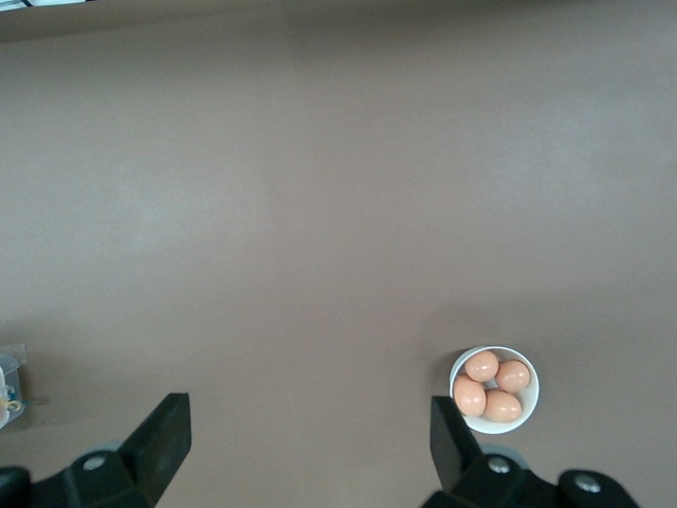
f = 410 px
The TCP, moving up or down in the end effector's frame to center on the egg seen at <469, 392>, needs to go 16.2 cm down.
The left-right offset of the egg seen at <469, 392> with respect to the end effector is 18.2 cm to the right.
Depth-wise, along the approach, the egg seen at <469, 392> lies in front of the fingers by 35.5 cm.
